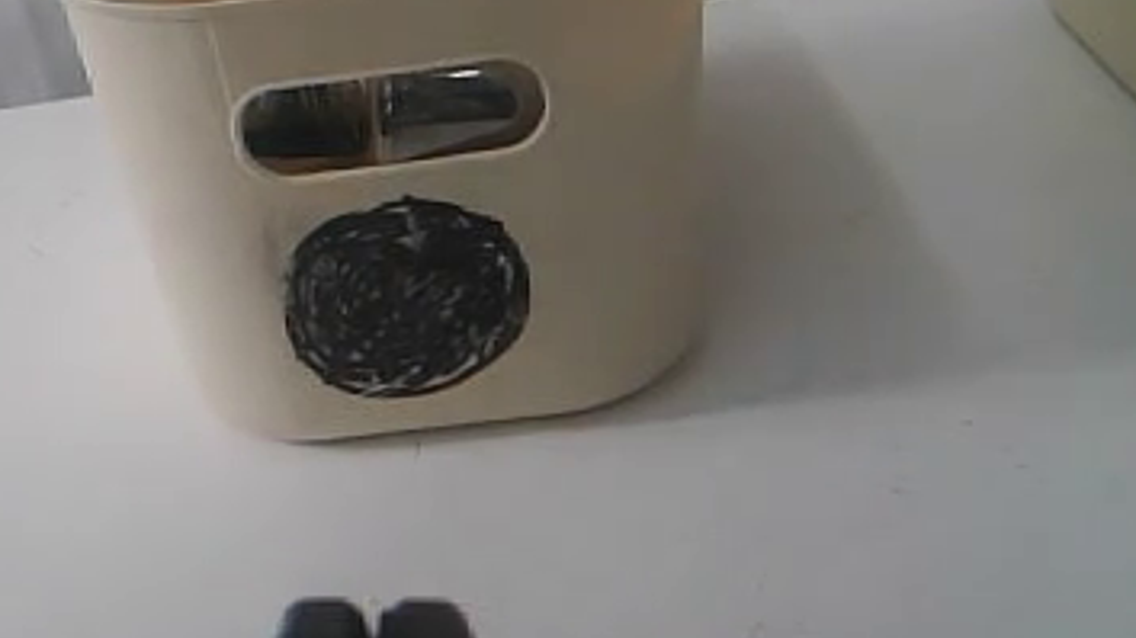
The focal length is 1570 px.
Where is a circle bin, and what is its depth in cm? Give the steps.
Location: (473, 283)
Endpoints: (112, 139), (699, 48)
Size in pixels = √((699 - 112)² + (139 - 48)²) = 594 px
Real size ≈ 15.5 cm
Distance = focal length · real size / size in pixels = 1570 · 15.5 / 594 = 41.0 cm
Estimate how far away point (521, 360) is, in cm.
43.7
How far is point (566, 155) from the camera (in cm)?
39.9
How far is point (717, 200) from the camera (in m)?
0.552
